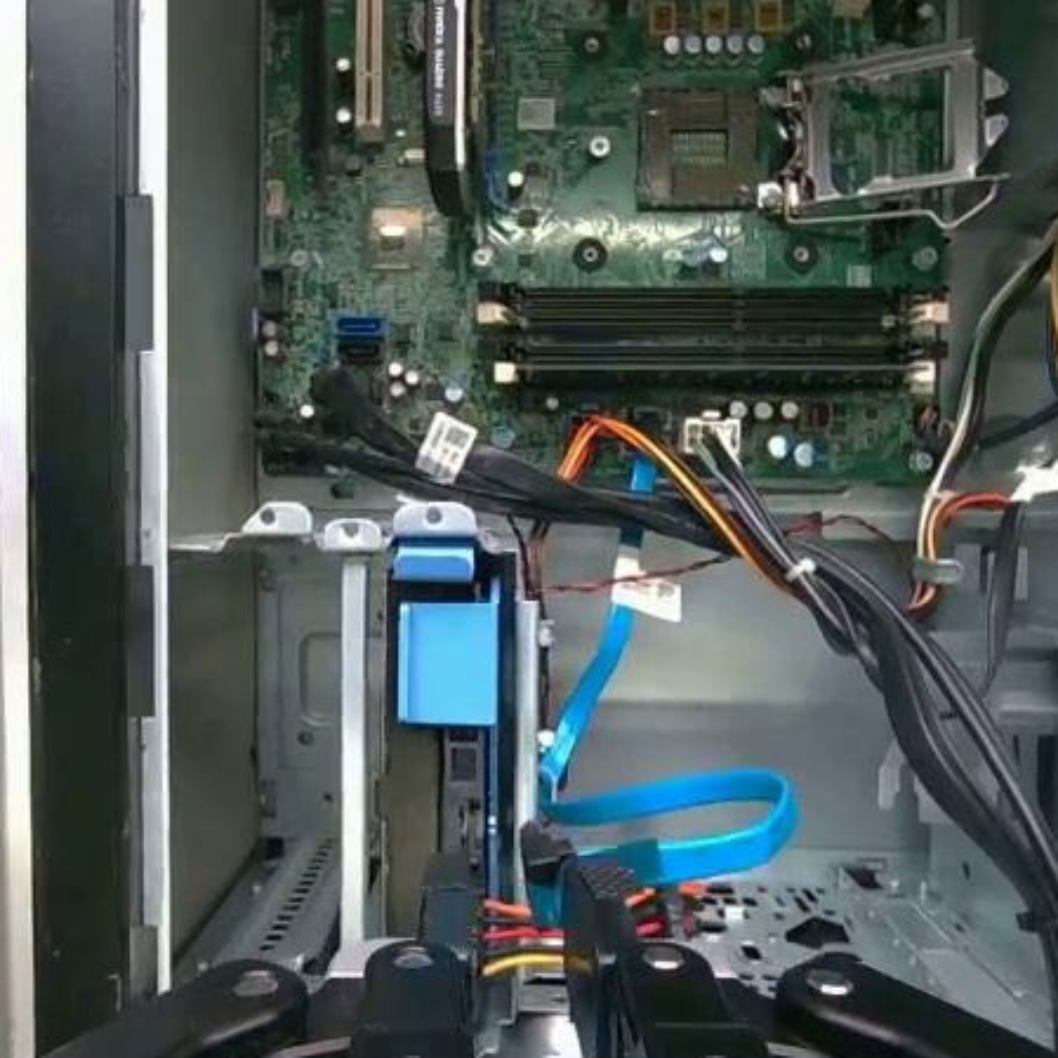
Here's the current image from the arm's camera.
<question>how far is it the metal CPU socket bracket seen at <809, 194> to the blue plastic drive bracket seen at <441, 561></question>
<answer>22.1 cm</answer>
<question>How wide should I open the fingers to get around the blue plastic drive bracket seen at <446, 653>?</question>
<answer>2.2 cm</answer>
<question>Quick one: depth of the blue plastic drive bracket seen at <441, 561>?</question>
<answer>19.6 cm</answer>
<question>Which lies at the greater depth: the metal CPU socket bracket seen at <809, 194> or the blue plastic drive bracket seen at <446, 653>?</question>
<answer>The metal CPU socket bracket</answer>
